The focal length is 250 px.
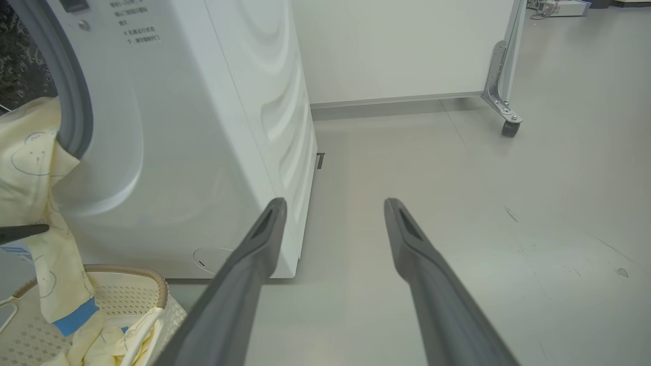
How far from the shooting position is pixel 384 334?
1.269 ft

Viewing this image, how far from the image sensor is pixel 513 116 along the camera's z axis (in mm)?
722

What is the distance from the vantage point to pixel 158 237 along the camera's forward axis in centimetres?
37.5

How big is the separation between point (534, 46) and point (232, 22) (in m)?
1.977

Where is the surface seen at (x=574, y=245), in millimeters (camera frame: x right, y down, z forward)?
(469, 81, 453)

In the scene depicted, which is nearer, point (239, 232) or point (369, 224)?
point (239, 232)

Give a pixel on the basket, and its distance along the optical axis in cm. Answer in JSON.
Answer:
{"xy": [137, 284], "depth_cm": 38.4}

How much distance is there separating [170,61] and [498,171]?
28.21 inches

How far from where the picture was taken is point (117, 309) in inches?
17.50

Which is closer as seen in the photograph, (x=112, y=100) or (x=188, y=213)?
(x=112, y=100)

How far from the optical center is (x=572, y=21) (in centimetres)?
212.1

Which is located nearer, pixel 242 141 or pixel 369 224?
pixel 242 141

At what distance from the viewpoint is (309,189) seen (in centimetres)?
62.9

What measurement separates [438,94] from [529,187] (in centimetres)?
43.4

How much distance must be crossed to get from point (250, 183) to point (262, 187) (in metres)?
0.034

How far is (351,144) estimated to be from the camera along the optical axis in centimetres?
82.8

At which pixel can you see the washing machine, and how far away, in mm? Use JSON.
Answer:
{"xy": [193, 152], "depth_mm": 265}

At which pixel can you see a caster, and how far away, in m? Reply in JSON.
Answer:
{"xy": [508, 127], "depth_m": 0.732}

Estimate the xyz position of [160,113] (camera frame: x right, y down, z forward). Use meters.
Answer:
(-0.155, -0.084, 0.234)

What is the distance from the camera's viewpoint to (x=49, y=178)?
0.286 metres
